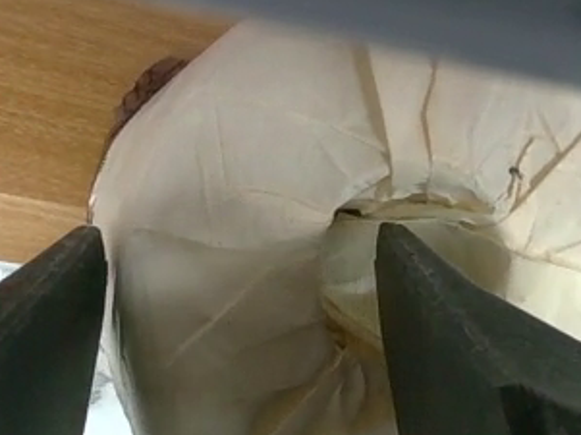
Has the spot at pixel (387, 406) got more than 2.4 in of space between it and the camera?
yes
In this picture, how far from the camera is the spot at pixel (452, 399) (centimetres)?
8.9 cm
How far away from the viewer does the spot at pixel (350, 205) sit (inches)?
5.0 in
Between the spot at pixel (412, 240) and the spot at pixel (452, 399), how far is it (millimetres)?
46 mm
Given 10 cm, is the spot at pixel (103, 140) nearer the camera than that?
no
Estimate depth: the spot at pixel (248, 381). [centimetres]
13.0 cm
